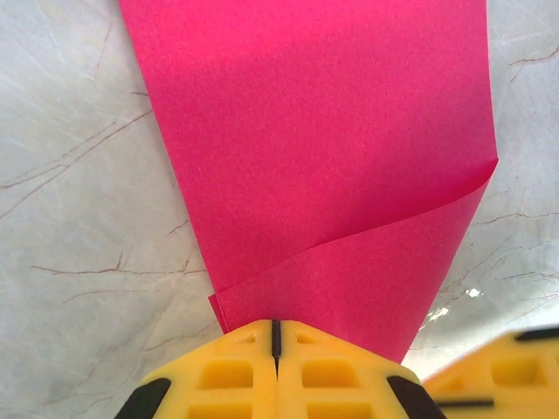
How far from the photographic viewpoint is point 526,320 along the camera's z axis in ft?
0.444

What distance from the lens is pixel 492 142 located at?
10.9 centimetres

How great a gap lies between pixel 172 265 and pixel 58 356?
0.032 m

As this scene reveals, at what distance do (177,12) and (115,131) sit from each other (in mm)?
28

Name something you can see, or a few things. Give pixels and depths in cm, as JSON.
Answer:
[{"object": "paper", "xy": [323, 157], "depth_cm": 8.9}]

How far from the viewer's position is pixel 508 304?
0.129 meters

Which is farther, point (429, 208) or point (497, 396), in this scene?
point (429, 208)

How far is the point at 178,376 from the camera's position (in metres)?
0.064

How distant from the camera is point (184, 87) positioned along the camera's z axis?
2.92 inches

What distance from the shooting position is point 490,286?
0.123 m

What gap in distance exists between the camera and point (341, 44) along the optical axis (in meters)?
0.084

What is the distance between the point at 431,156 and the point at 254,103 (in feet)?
0.184

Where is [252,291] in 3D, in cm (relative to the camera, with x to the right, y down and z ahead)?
(-0.6, 2.1, 8.9)

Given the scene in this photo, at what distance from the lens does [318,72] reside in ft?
0.274

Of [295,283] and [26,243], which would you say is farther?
[295,283]

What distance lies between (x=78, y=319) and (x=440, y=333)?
113mm

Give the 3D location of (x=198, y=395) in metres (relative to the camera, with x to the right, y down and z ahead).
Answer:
(-0.013, 0.032, 0.059)

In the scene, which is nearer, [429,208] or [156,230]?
[156,230]
